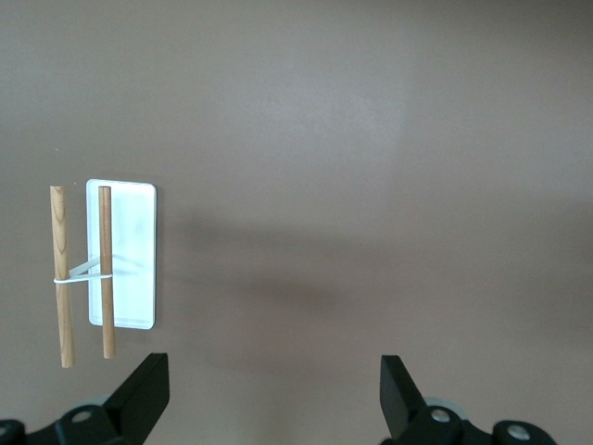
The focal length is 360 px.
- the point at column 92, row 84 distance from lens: 52.9 centimeters
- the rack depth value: 56.7 centimeters
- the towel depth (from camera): No towel in view
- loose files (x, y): Can't see any loose files
